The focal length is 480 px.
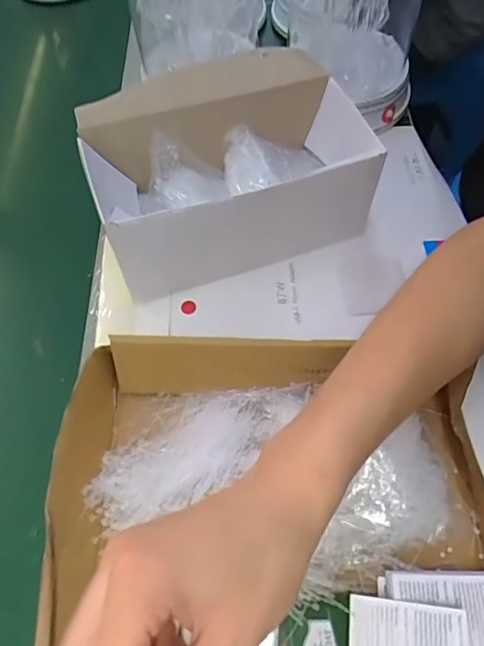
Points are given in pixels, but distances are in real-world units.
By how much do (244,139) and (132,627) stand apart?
0.378 meters

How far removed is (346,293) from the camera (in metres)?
0.430

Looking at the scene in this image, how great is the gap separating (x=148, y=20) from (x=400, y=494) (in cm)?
47.9

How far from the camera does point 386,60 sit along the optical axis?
1.646 ft

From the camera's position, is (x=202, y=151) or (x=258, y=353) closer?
(x=258, y=353)

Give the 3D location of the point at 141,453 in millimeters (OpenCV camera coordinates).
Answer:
(-74, 96, 354)

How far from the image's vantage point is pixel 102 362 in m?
0.361

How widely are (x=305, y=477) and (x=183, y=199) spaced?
0.895 feet

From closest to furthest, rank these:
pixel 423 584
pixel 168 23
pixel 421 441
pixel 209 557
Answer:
pixel 209 557 < pixel 423 584 < pixel 421 441 < pixel 168 23

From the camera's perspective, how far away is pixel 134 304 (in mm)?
444

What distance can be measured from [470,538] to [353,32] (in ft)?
1.591

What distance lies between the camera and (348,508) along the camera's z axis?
0.323 metres

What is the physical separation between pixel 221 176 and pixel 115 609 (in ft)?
1.209

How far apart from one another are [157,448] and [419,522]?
19.0cm

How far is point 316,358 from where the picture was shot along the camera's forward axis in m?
0.361

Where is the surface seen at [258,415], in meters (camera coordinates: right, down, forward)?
(0.012, 0.071, 0.369)

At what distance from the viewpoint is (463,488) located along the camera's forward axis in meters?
0.354

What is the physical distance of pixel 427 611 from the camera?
11.85 inches

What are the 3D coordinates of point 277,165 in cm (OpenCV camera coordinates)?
(3.2, -14.2, 43.5)

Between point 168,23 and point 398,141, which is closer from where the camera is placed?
point 168,23

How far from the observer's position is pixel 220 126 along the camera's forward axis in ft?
1.429

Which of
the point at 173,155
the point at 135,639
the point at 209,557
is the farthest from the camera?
the point at 173,155
